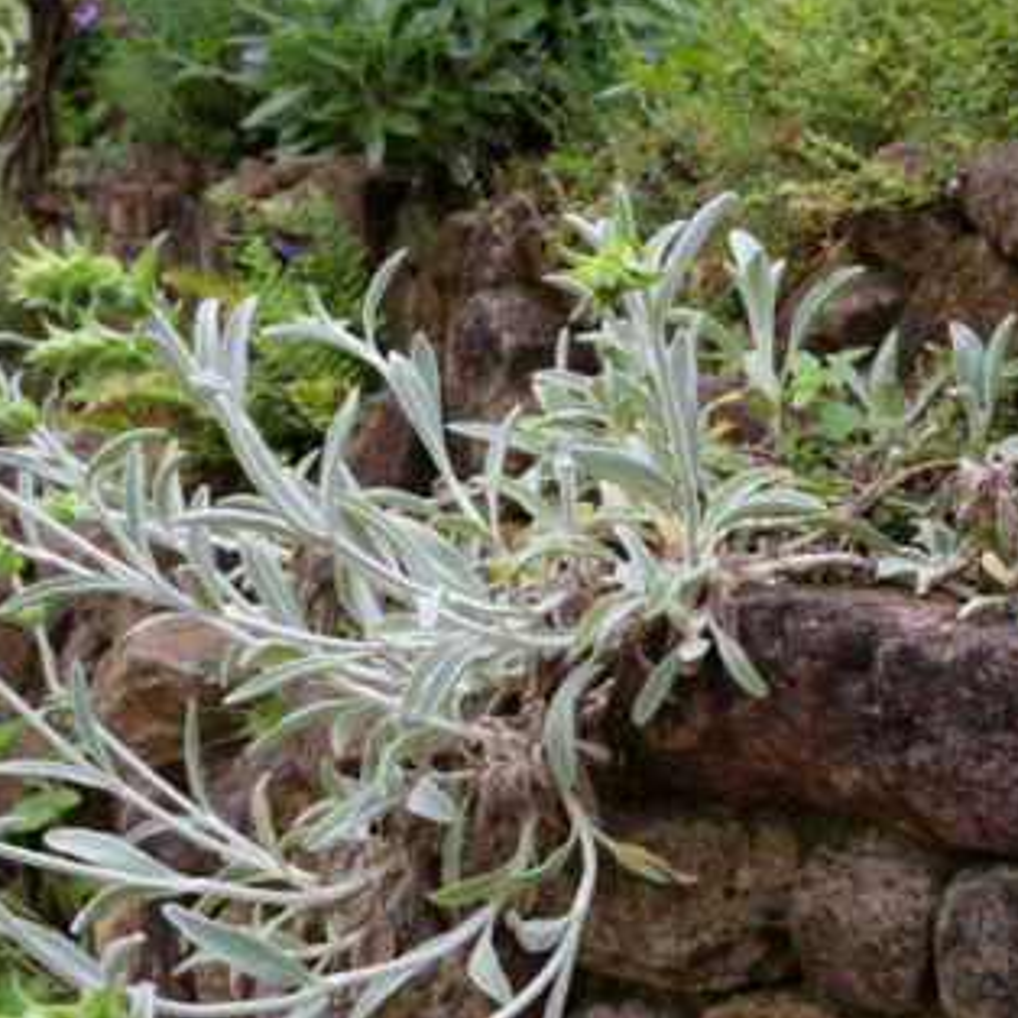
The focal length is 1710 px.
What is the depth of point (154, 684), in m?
2.934
